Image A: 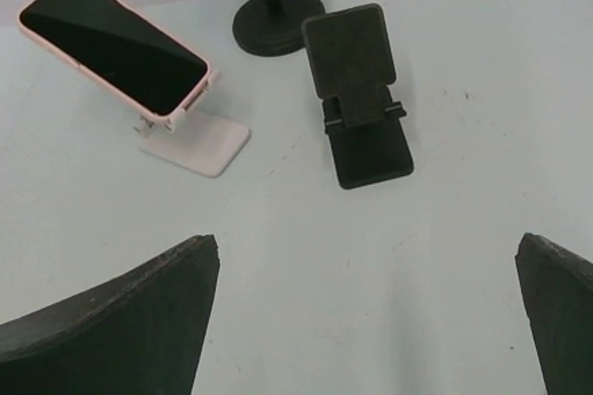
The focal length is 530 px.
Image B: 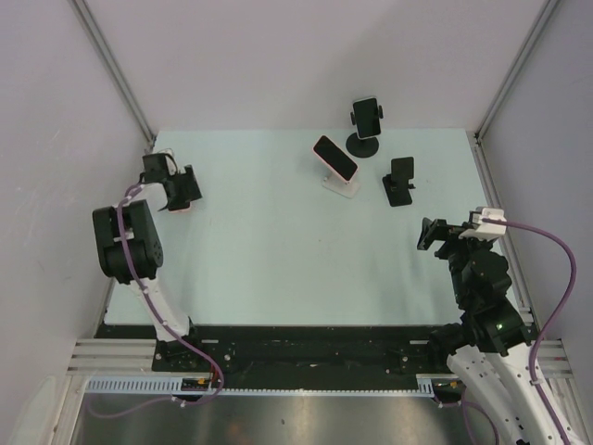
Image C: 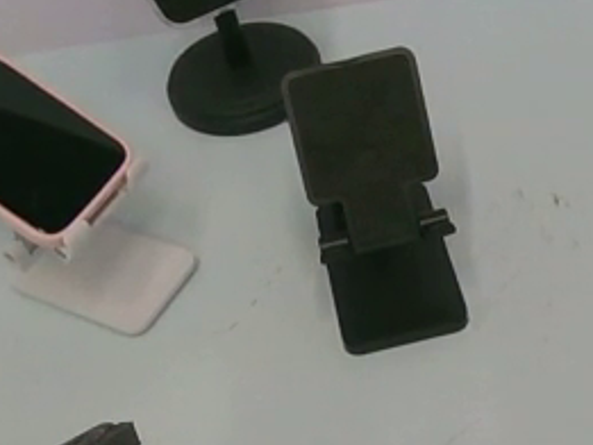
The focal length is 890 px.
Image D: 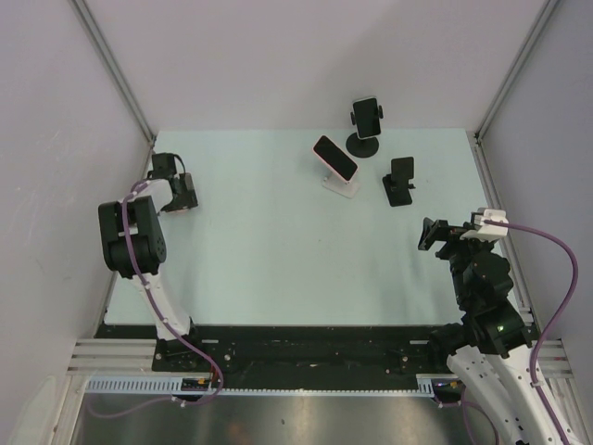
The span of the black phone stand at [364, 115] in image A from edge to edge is 5.7 cm.
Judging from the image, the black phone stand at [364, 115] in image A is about 14.8 cm long.
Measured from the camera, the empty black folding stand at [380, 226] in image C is 45.2 cm away.
